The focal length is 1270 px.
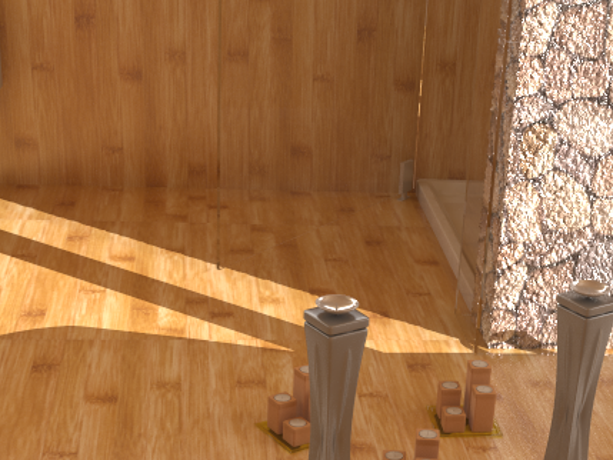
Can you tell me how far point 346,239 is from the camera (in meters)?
3.70

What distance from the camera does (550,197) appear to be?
286 centimetres

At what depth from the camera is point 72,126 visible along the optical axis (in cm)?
400

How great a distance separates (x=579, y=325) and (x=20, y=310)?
5.05 ft

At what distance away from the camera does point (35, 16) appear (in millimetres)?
3889

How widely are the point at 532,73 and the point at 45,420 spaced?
1.26 m

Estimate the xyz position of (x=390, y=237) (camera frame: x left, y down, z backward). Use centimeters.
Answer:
(-25, 2, -373)

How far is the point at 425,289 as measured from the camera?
3.36m

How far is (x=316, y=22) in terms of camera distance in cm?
347

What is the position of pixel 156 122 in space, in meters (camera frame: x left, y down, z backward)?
(0.46, -0.33, -4.02)

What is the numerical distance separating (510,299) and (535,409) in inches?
12.5

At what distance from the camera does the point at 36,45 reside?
12.8 feet

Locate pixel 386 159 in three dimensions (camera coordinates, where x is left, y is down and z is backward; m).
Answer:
(-0.25, -0.22, -3.94)

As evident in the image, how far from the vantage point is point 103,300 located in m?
3.20

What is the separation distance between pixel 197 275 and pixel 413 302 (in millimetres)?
577

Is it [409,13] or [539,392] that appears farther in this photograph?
[409,13]

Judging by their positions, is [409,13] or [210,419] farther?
[409,13]

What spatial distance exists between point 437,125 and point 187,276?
1.11 meters

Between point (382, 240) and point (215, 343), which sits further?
point (382, 240)

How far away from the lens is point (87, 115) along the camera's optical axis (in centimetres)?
399

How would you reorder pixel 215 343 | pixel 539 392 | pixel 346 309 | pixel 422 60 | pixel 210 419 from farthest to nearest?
pixel 422 60 → pixel 215 343 → pixel 539 392 → pixel 210 419 → pixel 346 309

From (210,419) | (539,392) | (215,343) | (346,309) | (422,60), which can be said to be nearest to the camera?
(346,309)

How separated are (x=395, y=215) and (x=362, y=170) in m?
0.19
